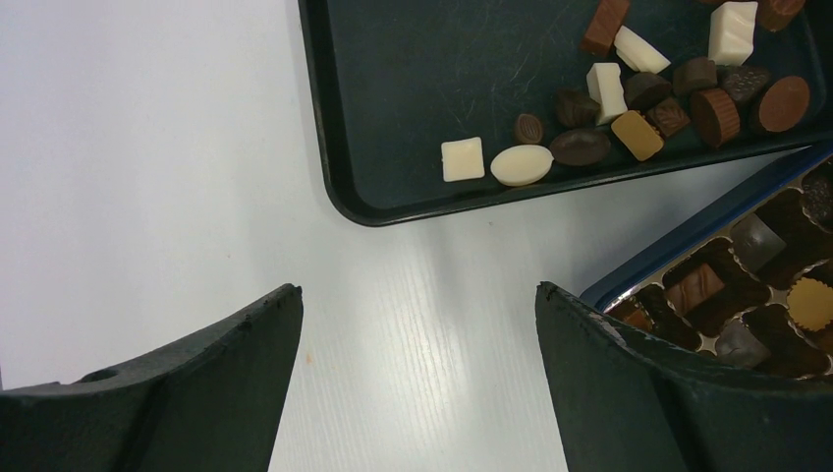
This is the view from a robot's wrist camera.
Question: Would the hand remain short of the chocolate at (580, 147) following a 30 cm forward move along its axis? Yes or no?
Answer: no

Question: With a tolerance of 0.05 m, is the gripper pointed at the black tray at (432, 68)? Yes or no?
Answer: yes

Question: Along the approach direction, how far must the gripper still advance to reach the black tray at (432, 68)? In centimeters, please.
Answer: 21.3 cm

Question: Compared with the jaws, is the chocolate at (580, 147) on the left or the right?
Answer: right

